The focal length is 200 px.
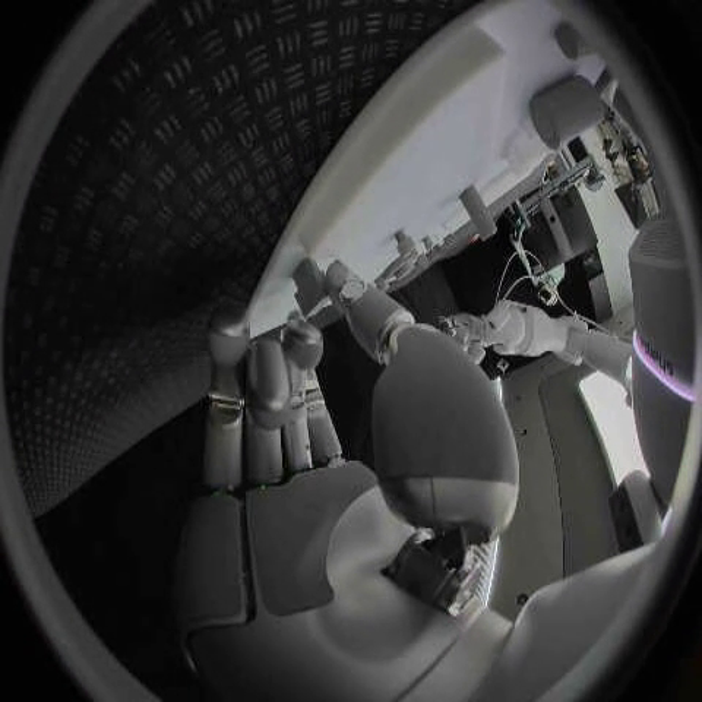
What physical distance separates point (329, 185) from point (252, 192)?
1.19 inches

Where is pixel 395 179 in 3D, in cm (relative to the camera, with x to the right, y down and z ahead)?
(2.1, -5.7, 6.8)

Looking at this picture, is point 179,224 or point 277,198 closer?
point 179,224

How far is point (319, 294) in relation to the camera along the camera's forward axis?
110mm

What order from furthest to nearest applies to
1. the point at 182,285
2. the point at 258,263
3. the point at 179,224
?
the point at 258,263 > the point at 182,285 > the point at 179,224

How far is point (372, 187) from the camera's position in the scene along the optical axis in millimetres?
67

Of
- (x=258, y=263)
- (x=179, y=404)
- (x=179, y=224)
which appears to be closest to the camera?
(x=179, y=224)

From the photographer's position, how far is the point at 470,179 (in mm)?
105

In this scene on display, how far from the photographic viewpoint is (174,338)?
9.4 centimetres

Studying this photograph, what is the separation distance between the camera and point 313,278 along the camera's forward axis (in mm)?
111

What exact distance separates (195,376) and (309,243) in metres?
0.16

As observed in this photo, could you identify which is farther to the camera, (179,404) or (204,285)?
(179,404)

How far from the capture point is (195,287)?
0.08 metres

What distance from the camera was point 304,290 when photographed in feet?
0.38

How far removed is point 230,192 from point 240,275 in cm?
4.9

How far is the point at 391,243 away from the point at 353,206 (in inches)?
3.54

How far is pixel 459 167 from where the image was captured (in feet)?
0.27

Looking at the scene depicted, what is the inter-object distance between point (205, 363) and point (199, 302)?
92 mm

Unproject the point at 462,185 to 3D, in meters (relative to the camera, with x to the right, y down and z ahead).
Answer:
(0.085, -0.097, 0.109)

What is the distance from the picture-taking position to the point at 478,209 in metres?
0.12

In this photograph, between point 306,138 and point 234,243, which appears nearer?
point 306,138

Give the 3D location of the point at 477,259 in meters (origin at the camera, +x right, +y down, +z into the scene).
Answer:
(1.771, -0.987, 2.194)

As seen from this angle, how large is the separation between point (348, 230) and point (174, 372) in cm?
15.5
